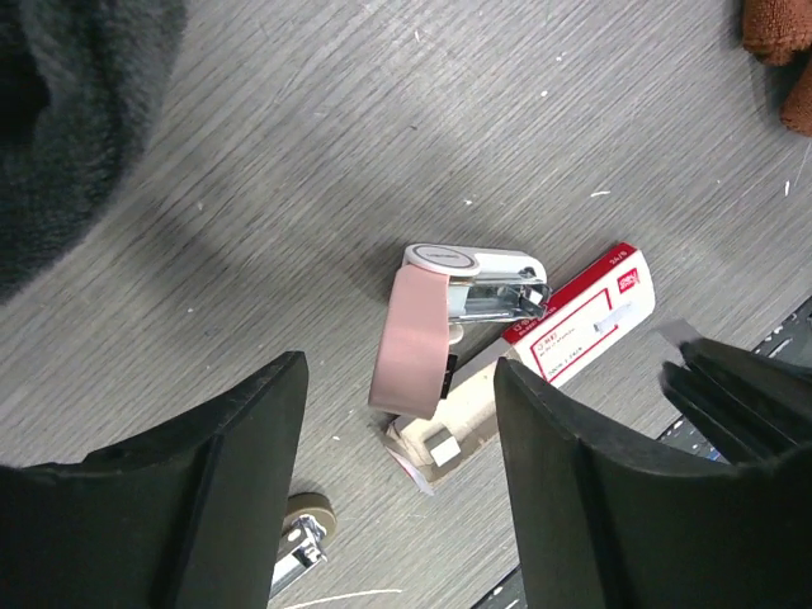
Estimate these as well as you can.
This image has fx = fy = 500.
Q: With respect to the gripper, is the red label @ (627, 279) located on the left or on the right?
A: Right
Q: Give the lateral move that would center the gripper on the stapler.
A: 9 millimeters right
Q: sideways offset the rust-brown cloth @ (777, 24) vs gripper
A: 137 millimeters right
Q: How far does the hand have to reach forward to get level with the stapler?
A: 13 millimeters
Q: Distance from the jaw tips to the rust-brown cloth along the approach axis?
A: 112 millimeters
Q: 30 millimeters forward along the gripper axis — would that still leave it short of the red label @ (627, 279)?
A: Yes
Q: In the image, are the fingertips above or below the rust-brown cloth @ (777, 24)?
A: Below
